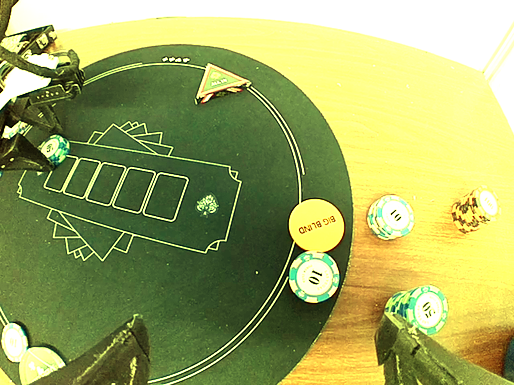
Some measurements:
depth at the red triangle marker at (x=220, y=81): 30.3 cm
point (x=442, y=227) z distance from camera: 23.9 cm
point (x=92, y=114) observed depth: 29.3 cm
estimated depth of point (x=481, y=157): 28.4 cm
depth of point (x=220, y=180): 25.3 cm
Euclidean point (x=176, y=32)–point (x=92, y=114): 20.0 cm
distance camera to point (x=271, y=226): 23.3 cm
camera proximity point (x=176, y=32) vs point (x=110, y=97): Point (x=110, y=97)
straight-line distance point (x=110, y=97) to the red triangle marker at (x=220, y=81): 15.1 cm
